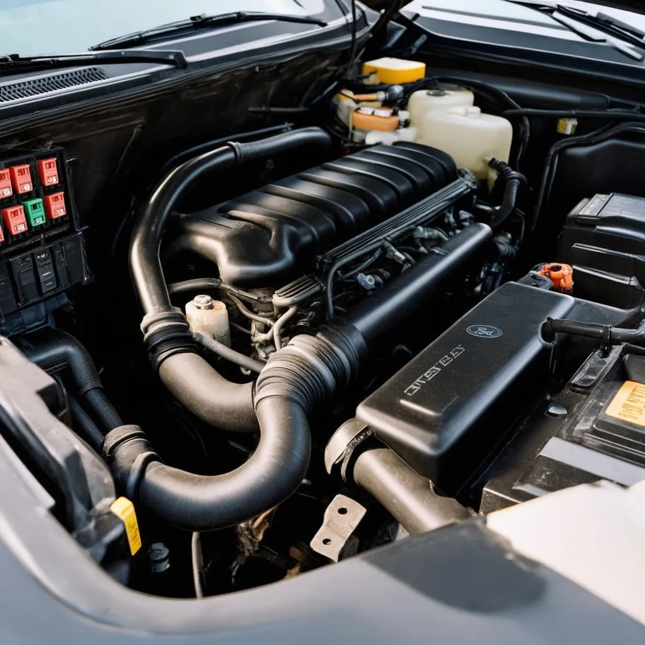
At what distance from the camera does the black plastic engine cover with logo near <467, 385> appear? In metres, please. Answer in JSON.
=> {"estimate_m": 1.27}
So how far away from us is the vacuum hose near <508, 191> in this picture? In metres, please. Answer in JSON.
=> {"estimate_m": 2.02}
How much more remote from the camera is the black engine cover near <310, 212> than the metal pipe near <404, 491>? In metres, please. Answer in JSON.
=> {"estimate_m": 0.38}
Tell me the distance from the camera to the surface at <88, 97>. In metres, please. Answer in JSON.
=> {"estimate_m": 1.45}
